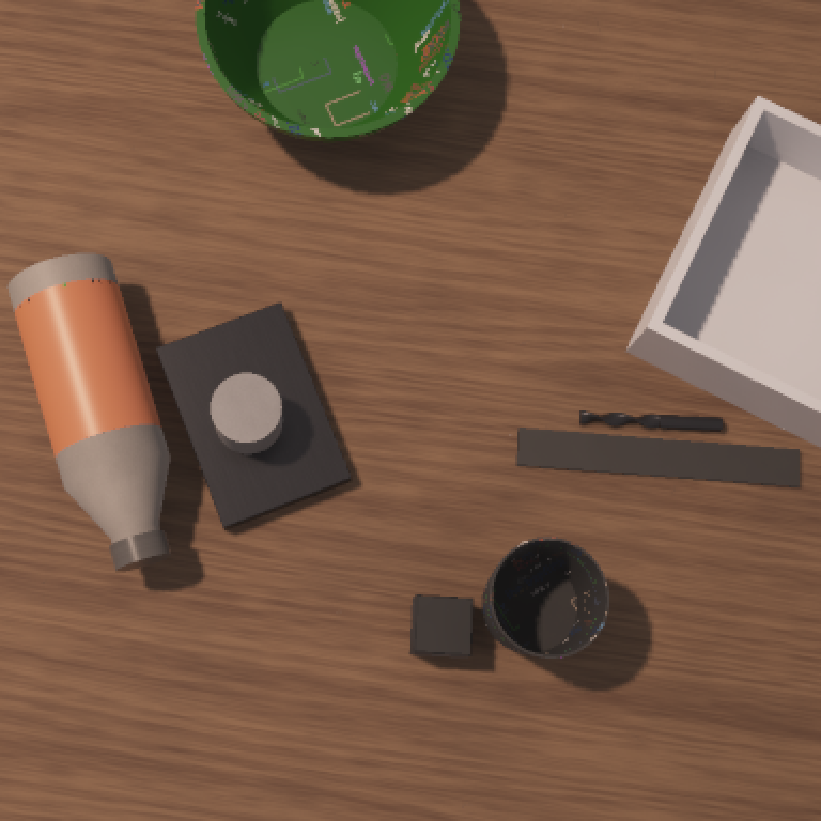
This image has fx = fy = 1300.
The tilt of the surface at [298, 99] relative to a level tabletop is 0 degrees.
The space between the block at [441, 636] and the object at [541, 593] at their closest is 0.6 cm.
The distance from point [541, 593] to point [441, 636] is 6.8 cm.
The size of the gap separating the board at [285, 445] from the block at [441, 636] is 7.2 cm.
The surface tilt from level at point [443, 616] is 0 degrees.
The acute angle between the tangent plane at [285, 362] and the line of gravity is 90 degrees.
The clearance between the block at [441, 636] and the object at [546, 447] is 8.1 cm.
